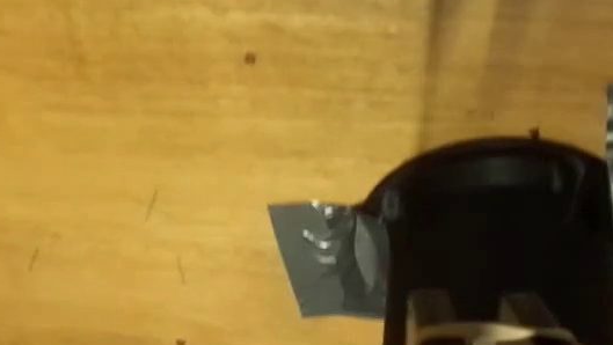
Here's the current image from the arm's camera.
please estimate depth for the spot at pixel 291,280
Tell me briefly.
35.1cm, roughly.

Please report the distance between the lens and the spot at pixel 80,337. Tell me briefly.
Close to 40.4cm.

Check the photo: how much farther is the spot at pixel 234,243 than the spot at pixel 443,12? Answer in a sentence.
The spot at pixel 234,243 sits 8.9cm further back.

How far back from the lens is the spot at pixel 26,107? Tell me briefly.
Depth: 29.5cm.

